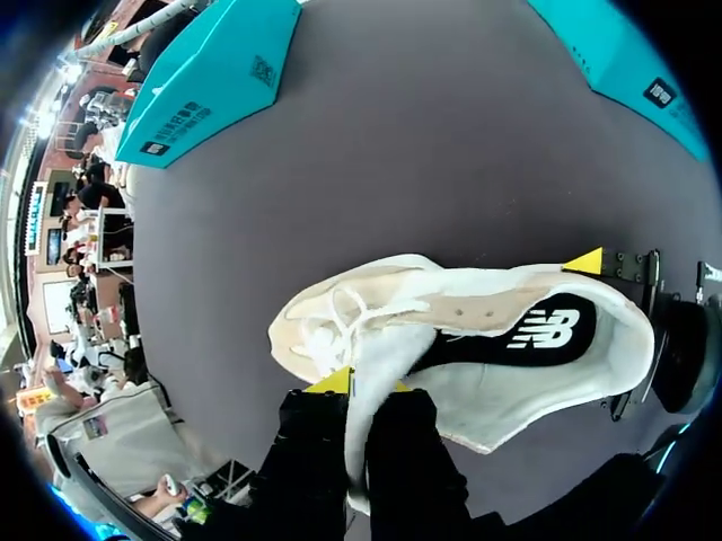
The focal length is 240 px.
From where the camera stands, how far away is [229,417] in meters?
0.326

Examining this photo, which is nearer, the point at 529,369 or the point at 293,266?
the point at 529,369

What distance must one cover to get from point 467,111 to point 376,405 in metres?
0.243

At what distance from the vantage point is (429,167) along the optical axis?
0.189 meters

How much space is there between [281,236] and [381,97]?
0.609ft

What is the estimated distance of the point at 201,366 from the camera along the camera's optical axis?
339 millimetres

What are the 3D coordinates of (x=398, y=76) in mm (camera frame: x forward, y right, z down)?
(187, 43, -215)

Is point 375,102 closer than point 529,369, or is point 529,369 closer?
point 529,369

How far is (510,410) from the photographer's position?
0.105m

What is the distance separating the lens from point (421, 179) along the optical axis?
193mm

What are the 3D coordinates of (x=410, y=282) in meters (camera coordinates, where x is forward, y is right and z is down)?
(0.147, 0.032, 0.004)

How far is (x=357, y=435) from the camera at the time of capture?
0.070 m

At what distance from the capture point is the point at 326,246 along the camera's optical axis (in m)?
0.229

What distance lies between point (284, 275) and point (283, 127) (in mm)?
180

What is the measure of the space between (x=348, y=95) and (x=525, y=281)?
0.817 ft

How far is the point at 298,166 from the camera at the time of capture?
23.5 centimetres

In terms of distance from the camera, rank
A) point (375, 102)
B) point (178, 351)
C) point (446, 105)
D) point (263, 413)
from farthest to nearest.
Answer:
point (178, 351) > point (263, 413) > point (375, 102) > point (446, 105)

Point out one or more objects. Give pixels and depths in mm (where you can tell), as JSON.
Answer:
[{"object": "black insole", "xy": [542, 334], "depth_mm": 132}, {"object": "tongue", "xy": [379, 349]}]
